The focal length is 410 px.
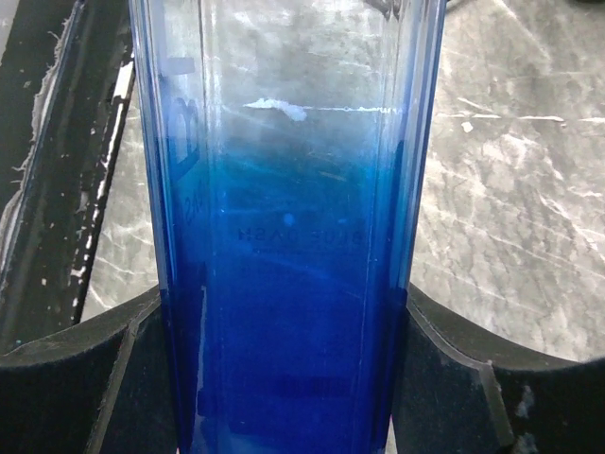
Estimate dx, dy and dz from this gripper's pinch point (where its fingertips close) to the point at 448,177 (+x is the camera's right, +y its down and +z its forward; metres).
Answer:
(0.103, -0.051, 0.125)

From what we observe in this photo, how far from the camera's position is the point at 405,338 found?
0.098 meters

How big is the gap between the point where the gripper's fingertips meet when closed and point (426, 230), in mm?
147

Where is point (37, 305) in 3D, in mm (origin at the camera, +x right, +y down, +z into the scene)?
(-186, 55, 286)

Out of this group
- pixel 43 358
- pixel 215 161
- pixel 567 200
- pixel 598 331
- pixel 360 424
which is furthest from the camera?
pixel 567 200

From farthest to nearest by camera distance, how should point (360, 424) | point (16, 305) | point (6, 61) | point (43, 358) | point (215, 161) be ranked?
point (6, 61) → point (16, 305) → point (360, 424) → point (215, 161) → point (43, 358)

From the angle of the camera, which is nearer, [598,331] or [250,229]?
[250,229]

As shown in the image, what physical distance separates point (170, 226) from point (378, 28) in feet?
0.211

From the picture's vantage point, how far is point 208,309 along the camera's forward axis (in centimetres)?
10.4

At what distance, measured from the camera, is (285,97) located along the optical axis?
3.50 inches

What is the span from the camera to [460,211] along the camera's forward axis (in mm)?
268

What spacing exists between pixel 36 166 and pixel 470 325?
1.101 ft

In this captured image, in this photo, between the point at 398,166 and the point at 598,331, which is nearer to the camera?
the point at 398,166

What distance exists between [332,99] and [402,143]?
19mm

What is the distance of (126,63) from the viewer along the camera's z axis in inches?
13.04

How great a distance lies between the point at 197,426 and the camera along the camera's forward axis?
0.374 feet

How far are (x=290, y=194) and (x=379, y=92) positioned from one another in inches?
1.17

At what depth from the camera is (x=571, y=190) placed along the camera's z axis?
262 millimetres

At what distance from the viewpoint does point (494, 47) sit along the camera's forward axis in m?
0.295

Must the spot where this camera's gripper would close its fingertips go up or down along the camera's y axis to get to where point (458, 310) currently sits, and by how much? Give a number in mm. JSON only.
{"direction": "down", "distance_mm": 34}

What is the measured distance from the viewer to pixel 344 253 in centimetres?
9.9

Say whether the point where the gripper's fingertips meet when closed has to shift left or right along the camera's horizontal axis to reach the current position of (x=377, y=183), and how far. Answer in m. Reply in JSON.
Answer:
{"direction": "right", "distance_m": 0.022}

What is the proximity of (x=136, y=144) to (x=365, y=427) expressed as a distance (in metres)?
0.270

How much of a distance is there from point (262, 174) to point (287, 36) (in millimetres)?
30

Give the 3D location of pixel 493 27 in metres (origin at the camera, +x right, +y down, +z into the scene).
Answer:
(0.141, -0.147, 0.299)

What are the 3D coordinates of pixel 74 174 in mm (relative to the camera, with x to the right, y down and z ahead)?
(-173, -40, 310)

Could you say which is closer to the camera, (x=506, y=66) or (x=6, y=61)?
(x=506, y=66)
